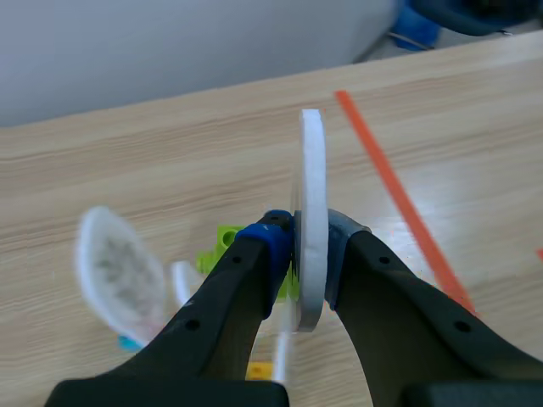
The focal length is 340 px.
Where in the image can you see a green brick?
[222, 242]

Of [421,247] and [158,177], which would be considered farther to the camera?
[158,177]

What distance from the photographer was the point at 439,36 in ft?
5.585

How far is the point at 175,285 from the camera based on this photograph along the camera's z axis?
13.55 inches

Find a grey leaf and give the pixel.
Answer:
(120,275)

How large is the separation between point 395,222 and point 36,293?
15.58 inches

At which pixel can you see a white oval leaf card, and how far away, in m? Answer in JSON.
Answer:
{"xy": [310, 204], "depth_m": 0.115}

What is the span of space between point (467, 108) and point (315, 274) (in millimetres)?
491

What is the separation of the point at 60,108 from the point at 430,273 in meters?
0.953

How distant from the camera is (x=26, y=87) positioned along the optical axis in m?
0.784

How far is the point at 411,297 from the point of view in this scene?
9.4 centimetres

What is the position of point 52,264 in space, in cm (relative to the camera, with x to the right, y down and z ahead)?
(-24.4, 6.1, 36.3)

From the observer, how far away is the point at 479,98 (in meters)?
0.497

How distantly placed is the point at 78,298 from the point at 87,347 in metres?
0.055

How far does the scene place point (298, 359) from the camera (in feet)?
0.984

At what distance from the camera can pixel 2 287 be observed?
1.151 ft

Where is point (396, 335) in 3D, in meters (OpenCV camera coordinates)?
(0.036, 0.038, 0.099)

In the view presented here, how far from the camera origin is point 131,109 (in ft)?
1.660

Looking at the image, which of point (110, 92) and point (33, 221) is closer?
point (33, 221)

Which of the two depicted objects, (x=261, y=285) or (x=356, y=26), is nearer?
(x=261, y=285)
